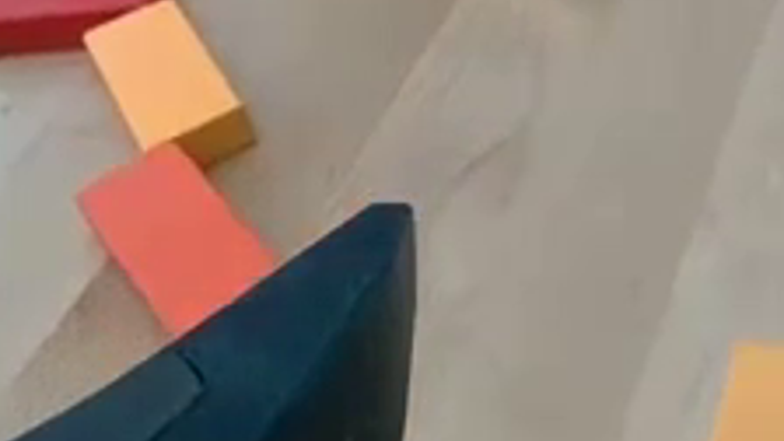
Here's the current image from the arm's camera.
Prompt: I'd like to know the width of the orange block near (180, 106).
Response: Something like 28 mm.

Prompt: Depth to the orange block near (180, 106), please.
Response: Looks like 311 mm.

